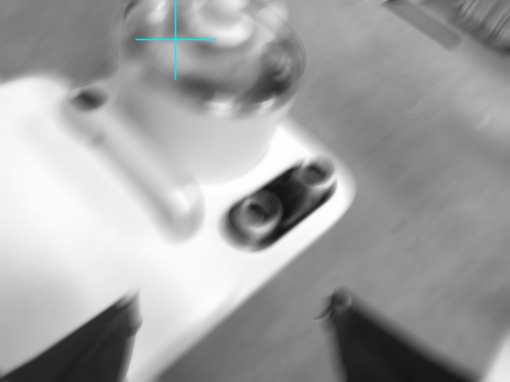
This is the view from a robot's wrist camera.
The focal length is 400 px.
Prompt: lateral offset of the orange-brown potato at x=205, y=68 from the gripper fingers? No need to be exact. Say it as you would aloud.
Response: left twenty-three millimetres

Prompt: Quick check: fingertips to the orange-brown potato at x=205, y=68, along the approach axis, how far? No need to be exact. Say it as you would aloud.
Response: two hundred forty-five millimetres

